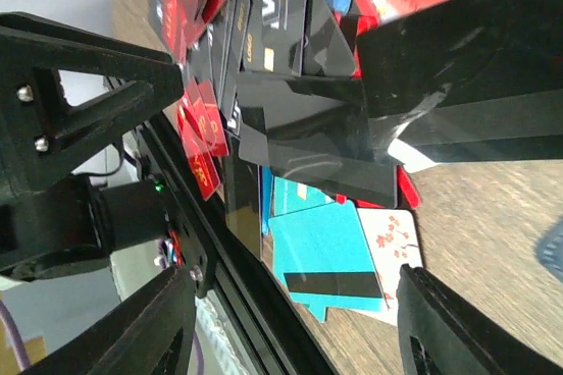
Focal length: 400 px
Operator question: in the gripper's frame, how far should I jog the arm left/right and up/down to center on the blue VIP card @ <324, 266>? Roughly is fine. right: 2 centimeters, down: 8 centimeters
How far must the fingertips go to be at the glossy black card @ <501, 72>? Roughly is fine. 9 centimeters
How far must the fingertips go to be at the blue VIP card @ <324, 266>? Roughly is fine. 12 centimeters
